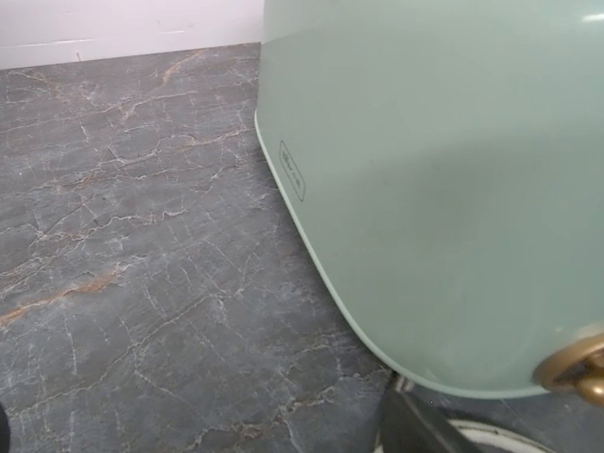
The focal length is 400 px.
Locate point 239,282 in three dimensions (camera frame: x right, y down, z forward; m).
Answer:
(-0.037, 0.029, 0.231)

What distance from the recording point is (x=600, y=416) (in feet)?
0.721

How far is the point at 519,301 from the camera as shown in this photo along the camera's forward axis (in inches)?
6.07

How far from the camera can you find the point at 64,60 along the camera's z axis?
39.6cm

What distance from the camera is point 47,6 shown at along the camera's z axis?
1.172 feet

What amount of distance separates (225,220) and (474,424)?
0.500 ft

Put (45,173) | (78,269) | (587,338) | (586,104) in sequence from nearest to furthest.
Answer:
1. (586,104)
2. (587,338)
3. (78,269)
4. (45,173)

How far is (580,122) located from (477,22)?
1.26 inches

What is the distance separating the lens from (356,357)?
215 mm

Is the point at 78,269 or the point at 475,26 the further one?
the point at 78,269

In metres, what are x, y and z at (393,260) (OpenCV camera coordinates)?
(0.032, 0.011, 0.173)

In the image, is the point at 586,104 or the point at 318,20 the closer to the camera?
the point at 586,104

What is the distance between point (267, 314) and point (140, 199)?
0.114 m

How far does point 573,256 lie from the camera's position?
13.9 cm

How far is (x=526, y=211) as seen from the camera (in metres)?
0.132

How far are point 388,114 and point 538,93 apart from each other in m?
0.047

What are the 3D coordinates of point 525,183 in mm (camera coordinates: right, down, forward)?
(57, -12, 127)

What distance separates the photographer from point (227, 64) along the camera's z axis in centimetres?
38.7

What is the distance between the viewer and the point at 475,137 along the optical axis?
0.417 ft

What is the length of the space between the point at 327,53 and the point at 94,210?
0.574 feet

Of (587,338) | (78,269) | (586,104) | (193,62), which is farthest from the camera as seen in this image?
(193,62)

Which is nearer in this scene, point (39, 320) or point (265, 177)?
point (39, 320)

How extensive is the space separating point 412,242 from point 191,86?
10.63 inches
